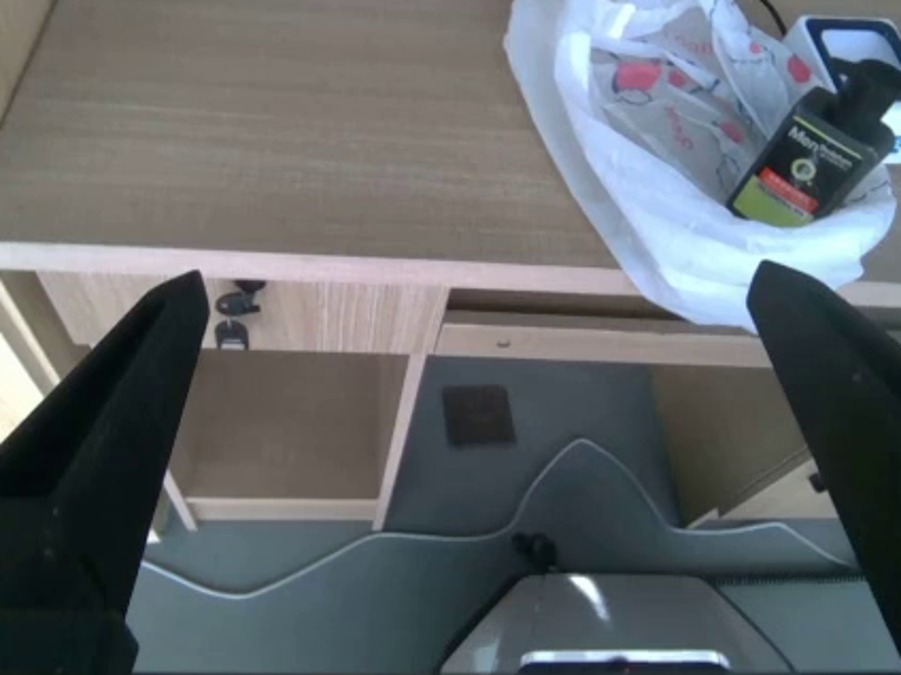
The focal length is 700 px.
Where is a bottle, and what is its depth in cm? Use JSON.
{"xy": [831, 139], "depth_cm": 44.9}
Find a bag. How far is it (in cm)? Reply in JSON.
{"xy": [661, 85], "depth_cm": 59.8}
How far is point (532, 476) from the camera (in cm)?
113.0
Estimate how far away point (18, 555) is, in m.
0.074
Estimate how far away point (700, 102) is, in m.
0.592
